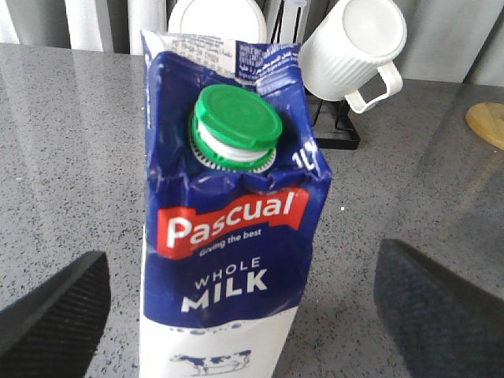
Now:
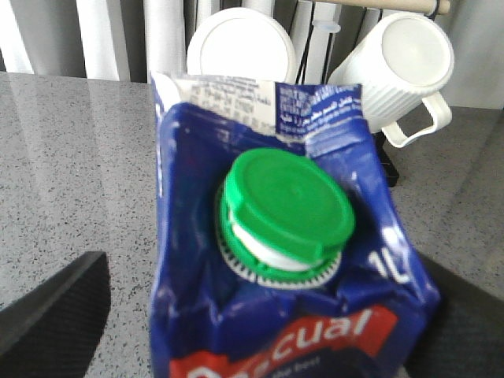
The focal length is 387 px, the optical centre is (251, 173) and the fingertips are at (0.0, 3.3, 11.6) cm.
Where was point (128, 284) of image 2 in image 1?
[118, 228]
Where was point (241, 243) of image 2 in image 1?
[205, 143]
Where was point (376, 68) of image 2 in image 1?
[338, 39]
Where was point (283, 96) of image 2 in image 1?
[241, 51]
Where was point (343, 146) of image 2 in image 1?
[282, 86]
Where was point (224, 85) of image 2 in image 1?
[197, 41]
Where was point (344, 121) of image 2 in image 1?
[284, 68]
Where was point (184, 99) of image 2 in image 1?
[167, 49]
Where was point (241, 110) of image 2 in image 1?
[209, 60]
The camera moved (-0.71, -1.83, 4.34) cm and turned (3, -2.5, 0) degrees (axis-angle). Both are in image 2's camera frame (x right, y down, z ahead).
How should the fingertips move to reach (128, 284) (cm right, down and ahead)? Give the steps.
In image 1: (118, 228)
Lens distortion: small
Corrected for the turn = (118, 228) rotated by (-3, 2.5, 0) degrees = (136, 248)
Disparity in y = 248 − 284 = -36 px
Pixels from centre = 248 − 173 = 75 px
Depth = (focal length × move down − pixels from centre × move ahead) / disparity = (387 × (-1.83) − 75 × 4.34) / (-36) = (-708.21 − 325.5) / (-36) = -1033.71 / (-36) = 28.7 cm
Right of the camera = (x − centre x) × depth / focal length = (128 − 251) × 28.7 / 387 = -9.1 cm
Down from the camera = (y − centre y) × depth / focal length = (284 − 173) × 28.7 / 387 = 8.2 cm
Offset = (right, down, depth) − fingertips = (-9.1, 8.2, 28.7) − (0.0, 3.3, 11.6) = (-9.1, 4.9, 17.1) cm
Would the fingertips close on that exact spot? no
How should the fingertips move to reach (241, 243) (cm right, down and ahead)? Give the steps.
In image 1: (205, 143)
Lens distortion: small
Corrected for the turn = (205, 143) rotated by (-3, 2.5, 0) degrees = (222, 163)
Disparity in y = 163 − 243 = -80 px
Pixels from centre = 163 − 173 = -10 px
Depth = (focal length × move down − pixels from centre × move ahead) / disparity = (387 × (-1.83) − (-10) × 4.34) / (-80) = (-708.21 − (-43.4)) / (-80) = -664.81 / (-80) = 8.3 cm
Right of the camera = (x − centre x) × depth / focal length = (241 − 251) × 8.3 / 387 = -0.2 cm
Down from the camera = (y − centre y) × depth / focal length = (243 − 173) × 8.3 / 387 = 1.5 cm
Offset = (right, down, depth) − fingertips = (-0.2, 1.5, 8.3) − (0.0, 3.3, 11.6) = (-0.2, -1.8, -3.3) cm
Would the fingertips close on that exact spot? no
